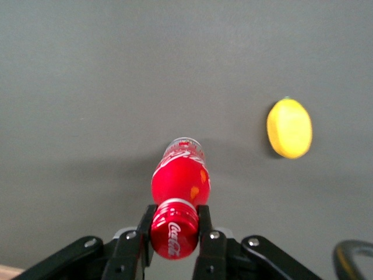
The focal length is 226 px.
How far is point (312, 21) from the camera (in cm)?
31.8
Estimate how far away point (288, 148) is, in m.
0.31
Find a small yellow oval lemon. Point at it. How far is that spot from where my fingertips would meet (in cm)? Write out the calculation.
Where the fingertips would meet: pixel (174, 217), depth ≈ 15.5 cm
Small yellow oval lemon: pixel (289, 128), depth ≈ 30.6 cm
Ahead = object depth − fingertip depth = 30.6 − 15.5 = 15.1 cm
Right of the fingertips ≈ 14.7 cm
Down from the fingertips ≈ -6.9 cm
Total distance = √(ahead² + right² + down²) = √(15.1² + 14.7² + (-6.9)²) = 22.2 cm
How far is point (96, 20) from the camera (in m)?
0.31
